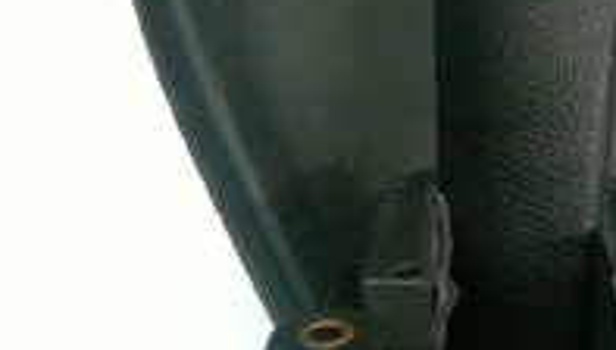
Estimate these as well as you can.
The depth of the surface at (514, 23) is 8.5 cm.
For the surface at (251, 332) versus the surface at (470, 60), closer to the camera is the surface at (470, 60).
Relative to the camera, the surface at (542, 248) sits at a depth of 8.6 cm.
